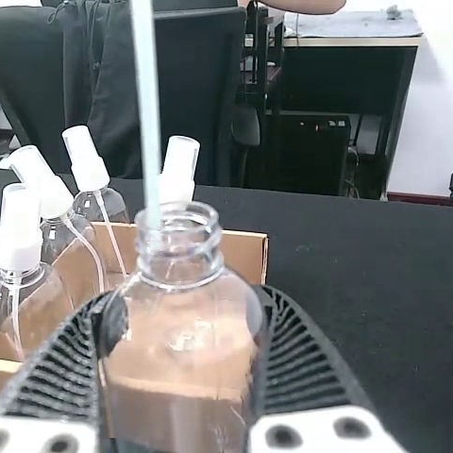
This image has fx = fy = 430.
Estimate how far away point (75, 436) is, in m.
0.07
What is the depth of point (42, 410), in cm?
8.3
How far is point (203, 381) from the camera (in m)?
0.10
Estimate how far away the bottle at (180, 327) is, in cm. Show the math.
Physical size ≈ 4.1 cm
Endpoints: (102, 327), (264, 327)
Size in the image = 264 - 102 = 162 px
Depth = focal length × physical size / size in the image = 430 × 4.1 / 162 = 10.9 cm
